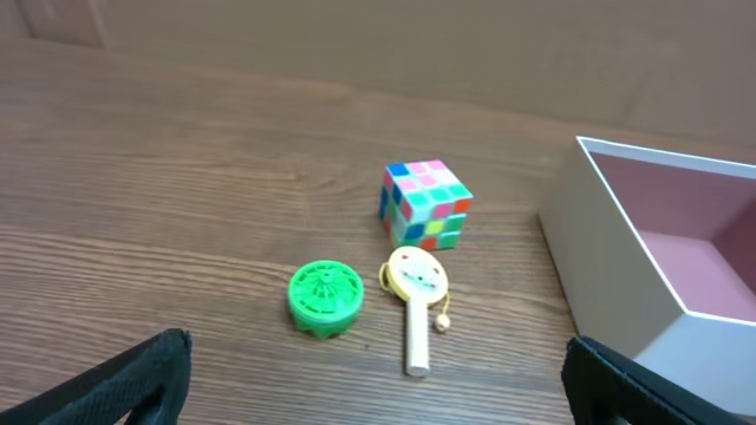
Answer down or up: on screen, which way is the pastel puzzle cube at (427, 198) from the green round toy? Up
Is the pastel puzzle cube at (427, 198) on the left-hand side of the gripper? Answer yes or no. No
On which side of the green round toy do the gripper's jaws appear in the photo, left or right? Right
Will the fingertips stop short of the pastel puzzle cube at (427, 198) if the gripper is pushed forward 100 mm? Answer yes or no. Yes
